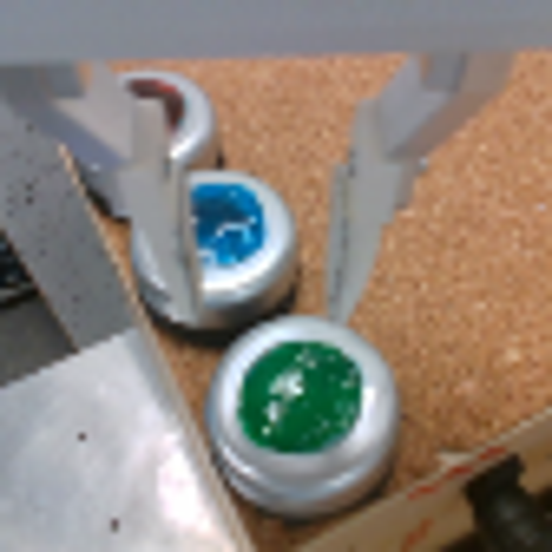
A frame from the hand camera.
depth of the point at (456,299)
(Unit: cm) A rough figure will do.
Around 29 centimeters.

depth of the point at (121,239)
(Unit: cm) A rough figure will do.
Around 32 centimeters.

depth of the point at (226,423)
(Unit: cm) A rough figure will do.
Around 23 centimeters.

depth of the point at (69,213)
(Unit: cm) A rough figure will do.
Around 131 centimeters.

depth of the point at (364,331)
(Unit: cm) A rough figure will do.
Around 29 centimeters.

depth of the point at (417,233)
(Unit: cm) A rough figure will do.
Around 32 centimeters.

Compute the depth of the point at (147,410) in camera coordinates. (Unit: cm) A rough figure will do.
It's about 74 centimeters away.

